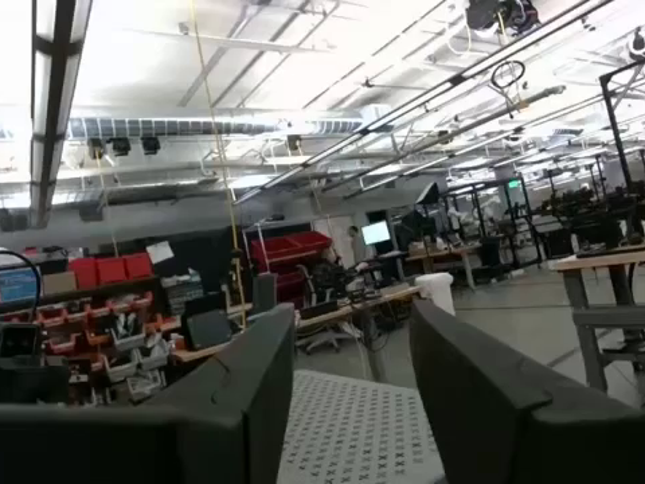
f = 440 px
How far would I have to move to get from the spot at column 260, row 31 to the stand seen at column 359, row 424 in a straight line?
(a) 19 ft
(b) 12 ft
(b) 12 ft
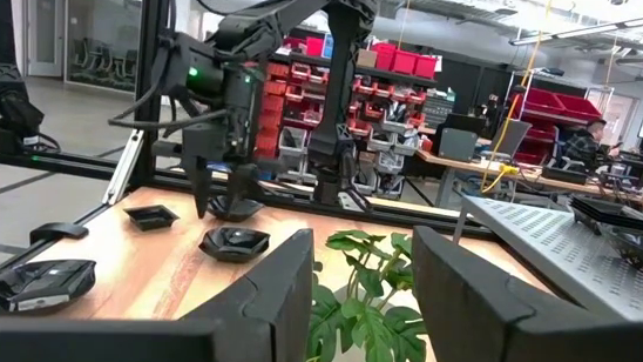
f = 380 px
How far would I have to move to get from the plates seen at column 235, row 243 to the spot at column 629, row 100 in a straight line?
(a) 5 ft
(b) 30 ft
(c) 17 ft
(d) 10 ft
(c) 17 ft
